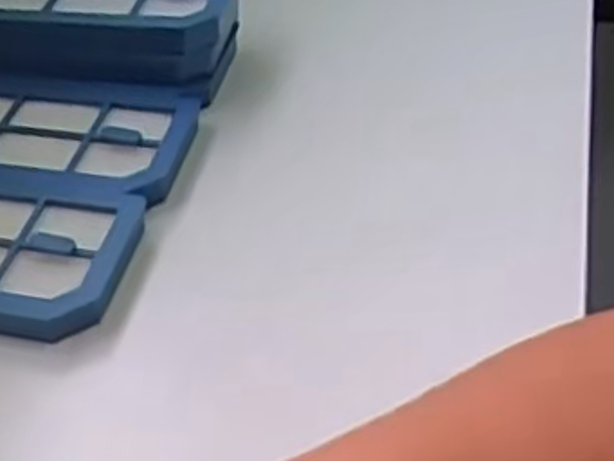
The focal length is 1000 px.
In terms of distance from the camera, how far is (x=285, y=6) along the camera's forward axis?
755mm

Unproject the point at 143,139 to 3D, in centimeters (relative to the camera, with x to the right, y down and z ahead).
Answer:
(-8.7, -4.8, 52.2)

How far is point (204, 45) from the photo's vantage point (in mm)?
546

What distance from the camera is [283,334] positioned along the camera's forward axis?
797 millimetres

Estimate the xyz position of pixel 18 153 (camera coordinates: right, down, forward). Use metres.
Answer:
(-0.158, -0.042, 0.536)

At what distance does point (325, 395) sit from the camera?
825 mm

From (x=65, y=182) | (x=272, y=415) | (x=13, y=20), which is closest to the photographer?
(x=65, y=182)

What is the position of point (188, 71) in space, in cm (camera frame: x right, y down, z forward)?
(-6.6, -8.9, 55.0)

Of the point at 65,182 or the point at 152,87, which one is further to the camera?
the point at 152,87

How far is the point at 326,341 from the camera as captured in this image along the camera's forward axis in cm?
81.9

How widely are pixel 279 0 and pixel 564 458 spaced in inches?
20.50

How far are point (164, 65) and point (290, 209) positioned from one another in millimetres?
246

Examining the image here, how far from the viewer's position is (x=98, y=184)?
48.9 centimetres

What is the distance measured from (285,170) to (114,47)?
0.238m

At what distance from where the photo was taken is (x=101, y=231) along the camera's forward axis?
0.476 metres

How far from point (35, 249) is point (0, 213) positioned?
35 millimetres

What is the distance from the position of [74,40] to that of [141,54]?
41mm

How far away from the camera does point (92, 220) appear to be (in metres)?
0.480

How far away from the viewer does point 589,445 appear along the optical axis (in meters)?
0.308

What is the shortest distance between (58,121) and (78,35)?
50 mm

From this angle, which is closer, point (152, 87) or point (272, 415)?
point (152, 87)

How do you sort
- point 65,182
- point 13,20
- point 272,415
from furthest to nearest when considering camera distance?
point 272,415
point 13,20
point 65,182
